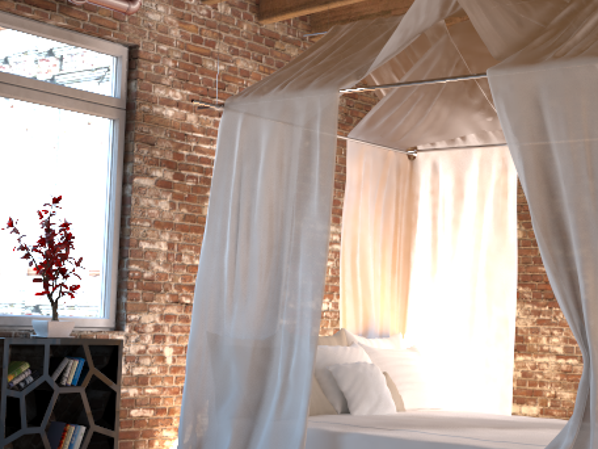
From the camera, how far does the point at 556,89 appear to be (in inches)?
190

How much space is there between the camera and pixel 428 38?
6469 millimetres

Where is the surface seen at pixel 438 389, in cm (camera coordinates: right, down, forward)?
(88, 103, 722)

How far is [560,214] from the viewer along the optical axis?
4.88m

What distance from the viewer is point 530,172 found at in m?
4.91

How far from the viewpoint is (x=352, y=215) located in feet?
22.8

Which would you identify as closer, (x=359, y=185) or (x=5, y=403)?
(x=5, y=403)

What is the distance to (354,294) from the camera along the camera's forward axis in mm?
6963

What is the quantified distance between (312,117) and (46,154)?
2010 mm

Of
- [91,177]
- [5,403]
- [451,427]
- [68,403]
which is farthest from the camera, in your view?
[91,177]

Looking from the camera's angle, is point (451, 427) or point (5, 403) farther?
point (5, 403)

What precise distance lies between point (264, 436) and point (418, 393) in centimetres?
154

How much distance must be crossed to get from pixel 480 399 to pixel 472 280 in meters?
0.73

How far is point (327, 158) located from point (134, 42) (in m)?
2.29

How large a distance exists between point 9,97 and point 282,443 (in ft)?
8.77

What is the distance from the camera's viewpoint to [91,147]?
7.16m

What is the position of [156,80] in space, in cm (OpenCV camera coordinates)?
(-92, -92, 748)

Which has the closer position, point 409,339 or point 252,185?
point 252,185

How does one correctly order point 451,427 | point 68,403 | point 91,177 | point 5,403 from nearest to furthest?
1. point 451,427
2. point 5,403
3. point 68,403
4. point 91,177

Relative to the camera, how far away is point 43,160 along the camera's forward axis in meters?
6.88

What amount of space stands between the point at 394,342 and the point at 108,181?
2050 mm

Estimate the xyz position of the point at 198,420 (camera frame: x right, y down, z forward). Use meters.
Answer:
(-0.50, 1.00, 5.87)

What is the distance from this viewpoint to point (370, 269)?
7.01m
